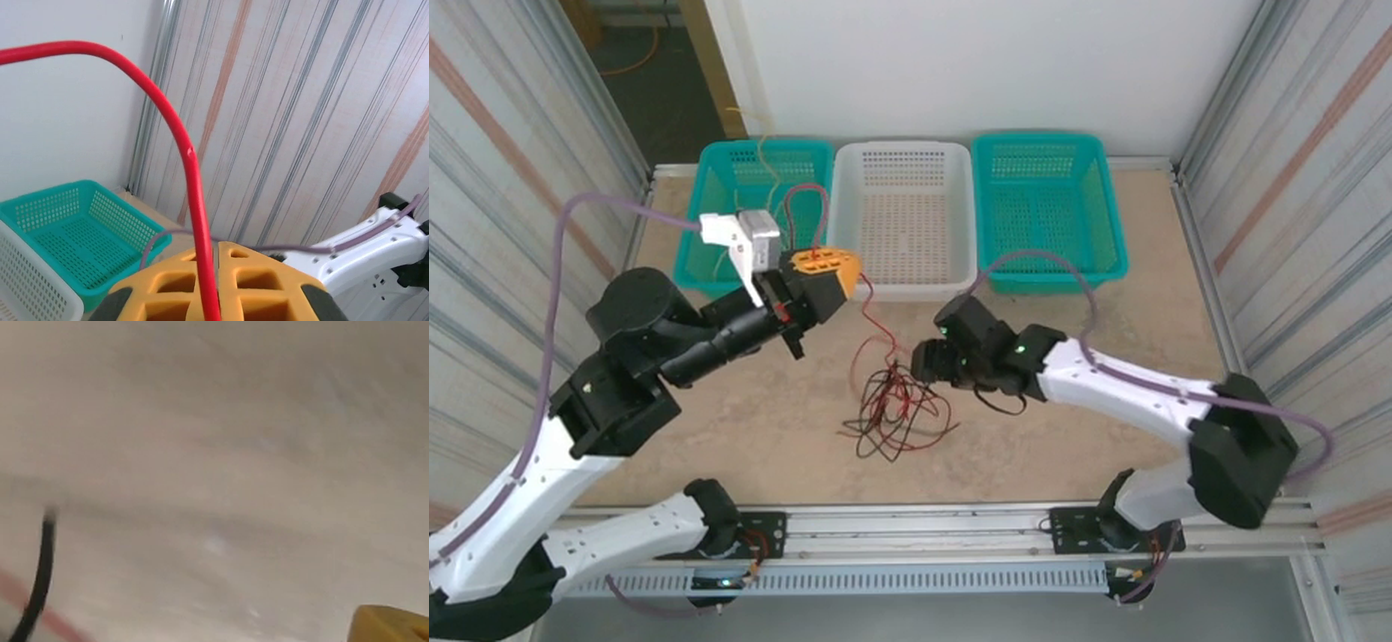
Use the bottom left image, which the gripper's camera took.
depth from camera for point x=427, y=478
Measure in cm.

approx. 17.0 cm

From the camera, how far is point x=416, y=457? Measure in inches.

approx. 6.7 in

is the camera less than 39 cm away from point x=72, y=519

yes

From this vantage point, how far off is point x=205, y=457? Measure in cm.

approx. 18.7 cm

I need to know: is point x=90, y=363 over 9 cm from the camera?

yes

